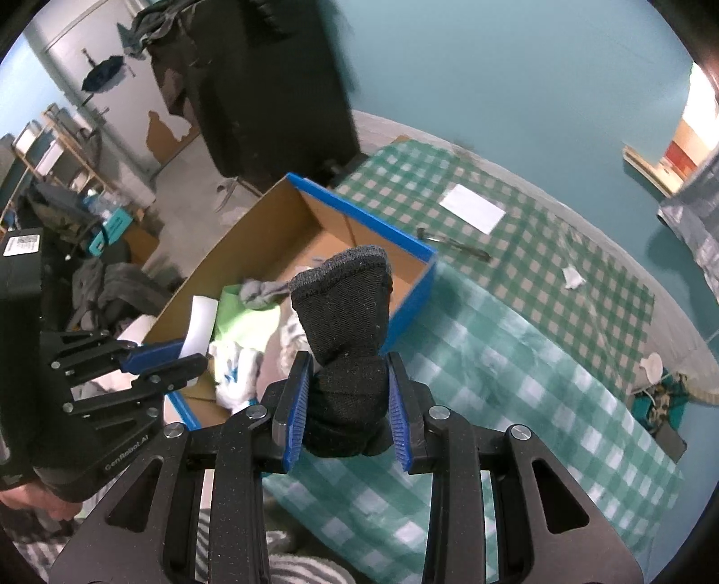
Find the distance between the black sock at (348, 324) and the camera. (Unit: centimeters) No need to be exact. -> 10 centimeters
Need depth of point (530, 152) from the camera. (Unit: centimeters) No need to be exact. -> 63 centimeters
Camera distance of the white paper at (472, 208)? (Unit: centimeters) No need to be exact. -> 79 centimeters
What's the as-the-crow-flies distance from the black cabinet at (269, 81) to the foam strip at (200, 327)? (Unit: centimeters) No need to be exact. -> 90 centimeters
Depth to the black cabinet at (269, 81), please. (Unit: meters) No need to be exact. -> 0.70 meters
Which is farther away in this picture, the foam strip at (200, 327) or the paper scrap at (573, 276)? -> the paper scrap
